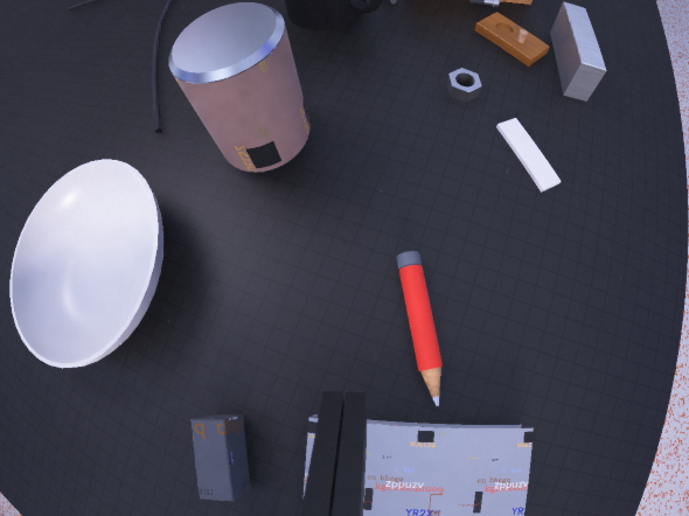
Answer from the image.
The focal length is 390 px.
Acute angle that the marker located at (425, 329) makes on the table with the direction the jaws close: 79°
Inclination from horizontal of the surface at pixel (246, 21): 0°
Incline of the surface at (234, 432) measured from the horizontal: 90°
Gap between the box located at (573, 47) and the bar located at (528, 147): 3 in
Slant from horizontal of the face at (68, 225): 39°
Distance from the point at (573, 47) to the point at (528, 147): 4 in
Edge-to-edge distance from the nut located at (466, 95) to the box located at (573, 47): 3 in
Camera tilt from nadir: 19°
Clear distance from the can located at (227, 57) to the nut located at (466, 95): 5 in
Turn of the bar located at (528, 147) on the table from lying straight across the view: 66°
